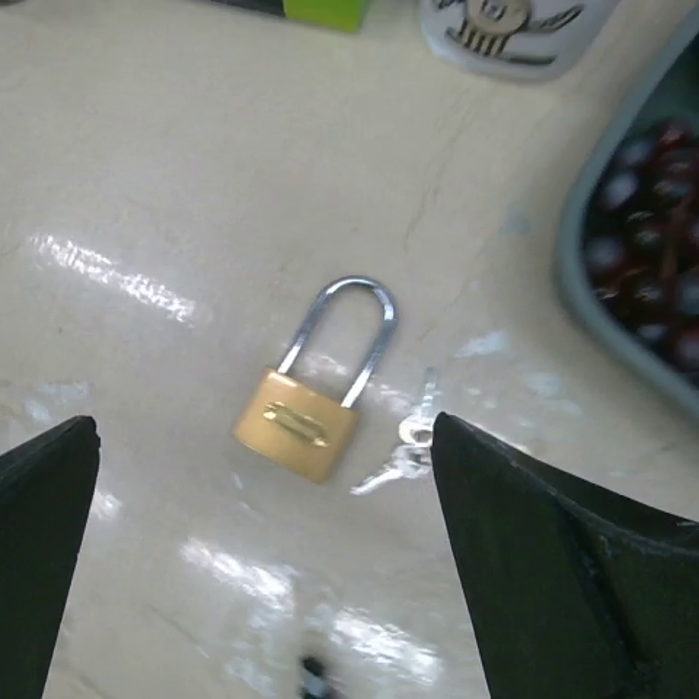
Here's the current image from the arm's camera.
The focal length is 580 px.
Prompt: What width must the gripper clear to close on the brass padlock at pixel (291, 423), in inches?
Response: 1.9 inches

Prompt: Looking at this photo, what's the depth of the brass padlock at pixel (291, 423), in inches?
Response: 12.4 inches

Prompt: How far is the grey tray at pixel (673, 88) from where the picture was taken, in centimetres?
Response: 30.1 centimetres

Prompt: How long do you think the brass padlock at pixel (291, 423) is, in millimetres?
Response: 116 millimetres

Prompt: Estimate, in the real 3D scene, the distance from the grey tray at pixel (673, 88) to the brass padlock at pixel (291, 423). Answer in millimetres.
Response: 271 millimetres

